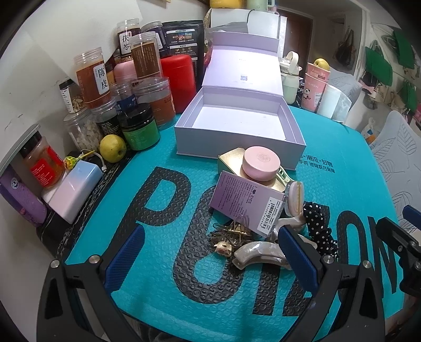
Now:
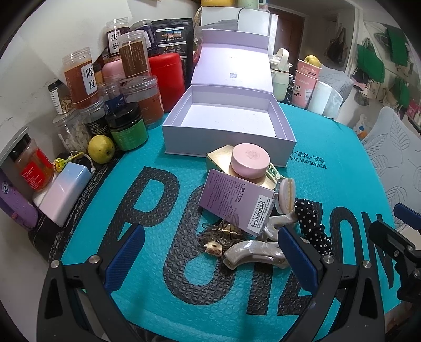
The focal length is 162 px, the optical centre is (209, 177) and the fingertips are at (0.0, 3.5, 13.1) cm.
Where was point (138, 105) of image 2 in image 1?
[149, 106]
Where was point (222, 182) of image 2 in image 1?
[234, 184]
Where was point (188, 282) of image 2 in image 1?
[196, 280]
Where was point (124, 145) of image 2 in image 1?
[136, 145]
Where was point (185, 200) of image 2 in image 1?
[196, 200]
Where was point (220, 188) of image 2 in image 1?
[231, 189]
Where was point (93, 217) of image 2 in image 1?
[104, 214]
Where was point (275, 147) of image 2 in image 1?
[285, 151]
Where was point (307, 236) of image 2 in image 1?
[314, 239]
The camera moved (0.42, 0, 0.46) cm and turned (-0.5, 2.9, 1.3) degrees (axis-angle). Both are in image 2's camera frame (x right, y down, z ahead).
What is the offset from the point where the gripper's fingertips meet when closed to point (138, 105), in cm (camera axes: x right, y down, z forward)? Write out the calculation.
Match in image 1: (149, 106)
Lens distortion: too large to triangulate
Depth by eye ~ 26.4 cm
Right of the camera ~ -13.6 cm
Down from the camera ~ -13.8 cm
From the fingertips = (right, down, depth) - fingertips = (-13.6, -13.8, 26.4) - (0.0, 3.5, 13.1) = (-13.6, -17.3, 13.3) cm
Between the fingers? no
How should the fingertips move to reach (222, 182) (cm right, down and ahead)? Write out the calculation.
Match in image 1: (234, 184)
Lens distortion: small
Corrected for the turn = (234, 184) rotated by (0.5, -2.9, -1.3) degrees = (226, 182)
Parallax in x = 226 - 222 = 4 px, too small to triangulate
Depth by eye ~ 19.2 cm
Right of the camera = (x - centre x) * depth / focal length = (222 - 209) * 19.2 / 162 = 1.5 cm
Down from the camera = (y - centre y) * depth / focal length = (182 - 177) * 19.2 / 162 = 0.6 cm
From the fingertips = (right, down, depth) - fingertips = (1.5, 0.6, 19.2) - (0.0, 3.5, 13.1) = (1.5, -2.9, 6.1) cm
Between the fingers? no
